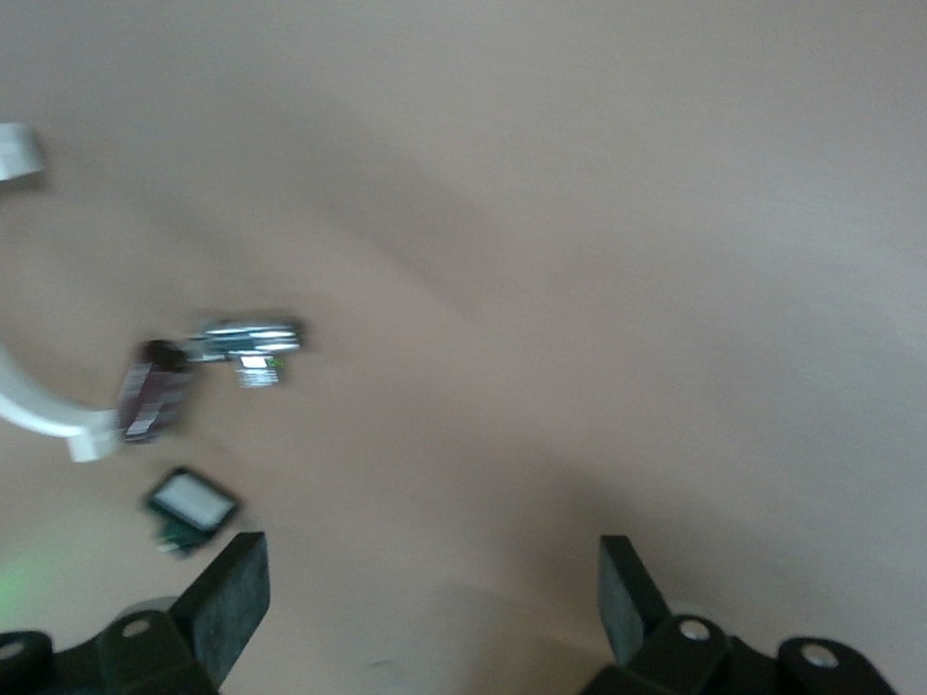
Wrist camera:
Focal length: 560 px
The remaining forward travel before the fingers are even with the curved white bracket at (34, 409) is 192 mm.
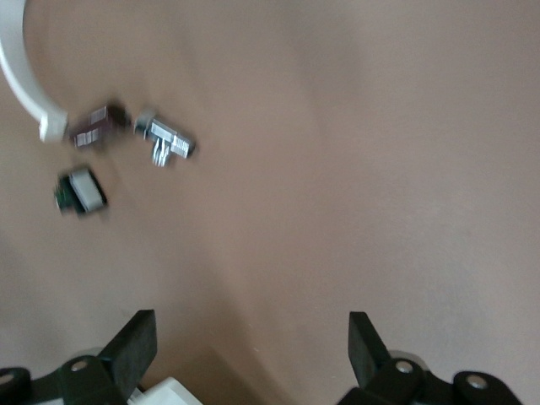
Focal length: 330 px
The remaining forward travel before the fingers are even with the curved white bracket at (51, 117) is 196 mm.
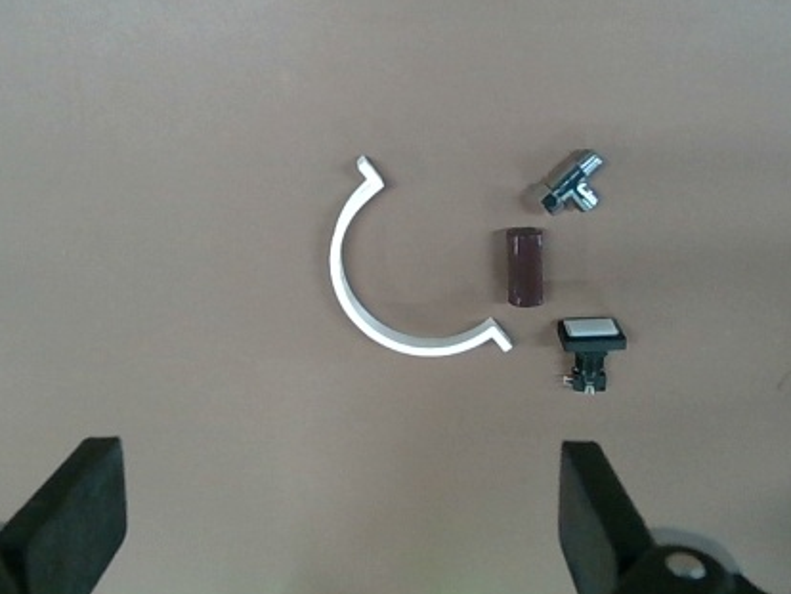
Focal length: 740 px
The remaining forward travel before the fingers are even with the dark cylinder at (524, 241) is 430 mm.
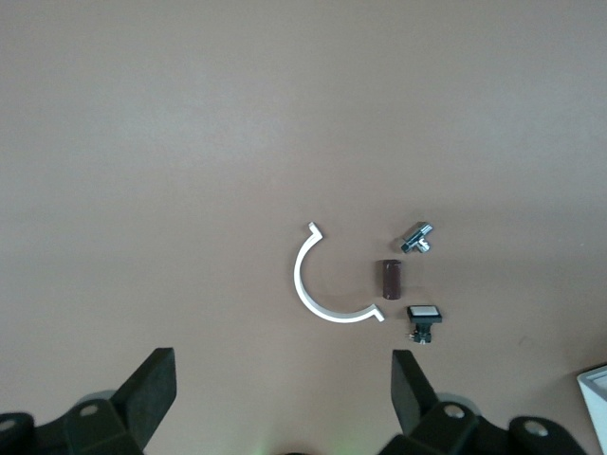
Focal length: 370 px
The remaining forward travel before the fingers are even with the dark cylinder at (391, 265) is 422 mm.
